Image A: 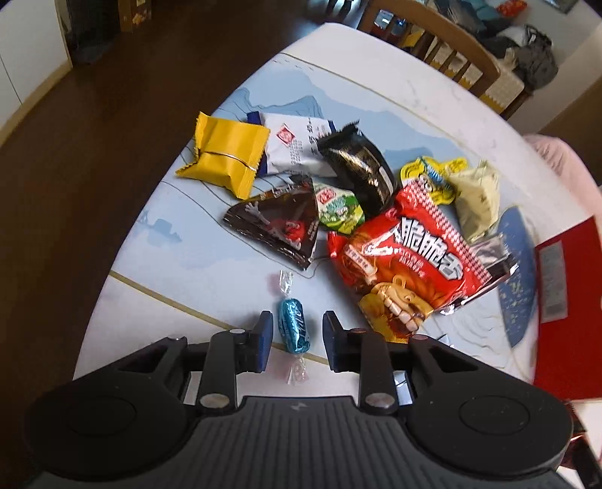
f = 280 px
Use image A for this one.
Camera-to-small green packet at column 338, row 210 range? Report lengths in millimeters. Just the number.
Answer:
193
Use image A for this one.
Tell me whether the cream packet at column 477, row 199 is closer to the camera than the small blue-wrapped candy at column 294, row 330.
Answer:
no
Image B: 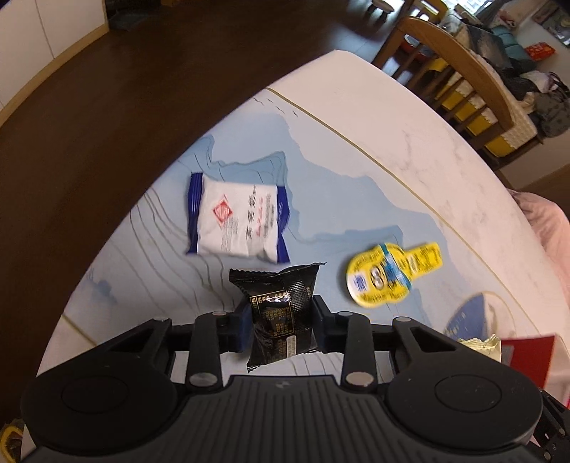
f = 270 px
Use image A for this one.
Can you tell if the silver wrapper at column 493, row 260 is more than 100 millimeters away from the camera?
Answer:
yes
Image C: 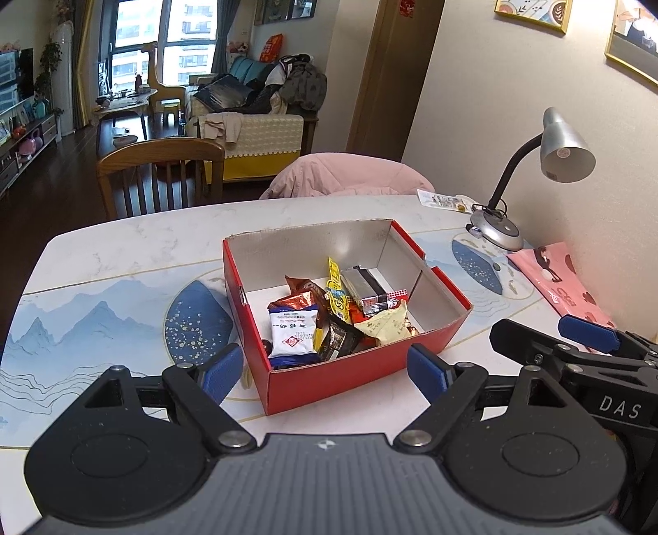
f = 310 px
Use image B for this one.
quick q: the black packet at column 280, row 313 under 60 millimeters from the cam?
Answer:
no
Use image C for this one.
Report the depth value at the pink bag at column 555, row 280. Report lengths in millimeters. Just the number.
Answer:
656
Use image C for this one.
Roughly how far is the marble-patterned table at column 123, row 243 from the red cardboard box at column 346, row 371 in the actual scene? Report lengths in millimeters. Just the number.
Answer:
479
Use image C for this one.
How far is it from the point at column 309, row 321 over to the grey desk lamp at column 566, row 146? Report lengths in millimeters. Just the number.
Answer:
600
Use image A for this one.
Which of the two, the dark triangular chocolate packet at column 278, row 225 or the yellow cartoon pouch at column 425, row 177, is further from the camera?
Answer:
yellow cartoon pouch
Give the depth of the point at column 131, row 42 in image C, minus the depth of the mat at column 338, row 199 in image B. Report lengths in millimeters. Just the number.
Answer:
2549
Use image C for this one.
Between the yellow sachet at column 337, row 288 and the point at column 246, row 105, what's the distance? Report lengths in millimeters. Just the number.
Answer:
2095
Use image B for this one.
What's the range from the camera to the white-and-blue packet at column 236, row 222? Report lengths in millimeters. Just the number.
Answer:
192
